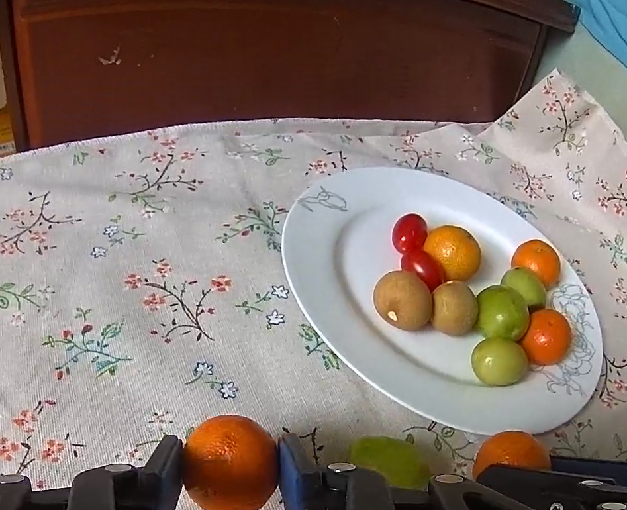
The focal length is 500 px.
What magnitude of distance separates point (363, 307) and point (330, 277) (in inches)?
0.89

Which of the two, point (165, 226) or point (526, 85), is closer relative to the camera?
point (165, 226)

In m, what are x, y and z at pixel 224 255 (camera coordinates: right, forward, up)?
(-0.048, 0.265, 0.000)

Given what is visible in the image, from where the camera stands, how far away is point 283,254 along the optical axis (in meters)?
0.253

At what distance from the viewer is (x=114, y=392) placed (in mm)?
191

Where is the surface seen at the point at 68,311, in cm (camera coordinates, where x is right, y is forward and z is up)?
(-11.8, 21.7, -2.5)

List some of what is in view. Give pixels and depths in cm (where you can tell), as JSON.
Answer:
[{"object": "dark wooden cabinet", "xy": [265, 43], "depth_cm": 32.6}, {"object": "orange mandarin", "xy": [231, 464], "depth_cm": 12.8}, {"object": "plate", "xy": [319, 260], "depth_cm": 26.2}, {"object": "plum", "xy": [387, 461]}]

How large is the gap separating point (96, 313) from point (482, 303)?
0.193 m

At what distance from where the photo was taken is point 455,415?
0.666ft

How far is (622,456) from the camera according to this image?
0.716ft

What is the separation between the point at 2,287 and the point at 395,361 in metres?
0.202

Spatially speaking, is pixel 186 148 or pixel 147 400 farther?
pixel 186 148

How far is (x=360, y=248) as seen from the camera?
286 mm

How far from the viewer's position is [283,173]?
0.328 metres

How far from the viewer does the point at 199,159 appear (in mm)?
321

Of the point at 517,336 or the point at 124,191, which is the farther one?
the point at 124,191

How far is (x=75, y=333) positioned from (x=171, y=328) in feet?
0.151

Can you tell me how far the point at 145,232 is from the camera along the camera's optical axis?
0.269 metres
